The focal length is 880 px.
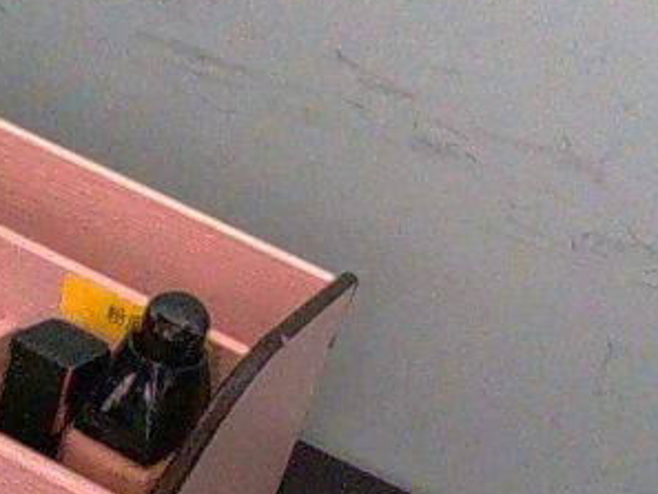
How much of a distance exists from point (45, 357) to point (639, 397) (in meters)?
0.278

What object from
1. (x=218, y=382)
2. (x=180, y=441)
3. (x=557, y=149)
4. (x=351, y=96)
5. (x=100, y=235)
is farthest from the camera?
(x=351, y=96)

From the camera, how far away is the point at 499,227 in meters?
0.397

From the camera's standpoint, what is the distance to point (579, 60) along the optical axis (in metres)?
0.370

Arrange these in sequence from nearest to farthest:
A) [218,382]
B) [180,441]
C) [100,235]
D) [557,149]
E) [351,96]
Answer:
[180,441]
[218,382]
[100,235]
[557,149]
[351,96]

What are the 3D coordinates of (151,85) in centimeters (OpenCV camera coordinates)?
(-8.5, -7.7, 43.8)

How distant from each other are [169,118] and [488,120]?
0.511 ft

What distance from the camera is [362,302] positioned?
0.428 m

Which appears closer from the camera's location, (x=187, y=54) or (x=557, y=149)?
(x=557, y=149)

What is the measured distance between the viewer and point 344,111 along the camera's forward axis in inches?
16.11

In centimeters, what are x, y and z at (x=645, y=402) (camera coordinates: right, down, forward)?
(14.7, 7.1, 39.2)

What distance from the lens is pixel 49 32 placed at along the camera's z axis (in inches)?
17.70

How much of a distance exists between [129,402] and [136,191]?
0.109 m

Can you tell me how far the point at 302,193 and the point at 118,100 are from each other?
0.104 m

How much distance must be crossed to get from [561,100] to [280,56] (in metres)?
0.129

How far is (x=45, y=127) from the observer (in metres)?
0.464

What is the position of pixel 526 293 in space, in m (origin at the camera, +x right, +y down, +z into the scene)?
(0.091, 0.022, 0.399)

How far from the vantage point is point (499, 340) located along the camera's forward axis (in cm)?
40.9

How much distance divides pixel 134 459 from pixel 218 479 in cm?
2.5

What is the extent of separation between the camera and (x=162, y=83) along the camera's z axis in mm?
436

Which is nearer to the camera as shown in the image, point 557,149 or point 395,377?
point 557,149

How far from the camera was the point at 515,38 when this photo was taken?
1.235 feet

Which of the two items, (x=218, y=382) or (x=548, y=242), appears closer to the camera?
(x=218, y=382)
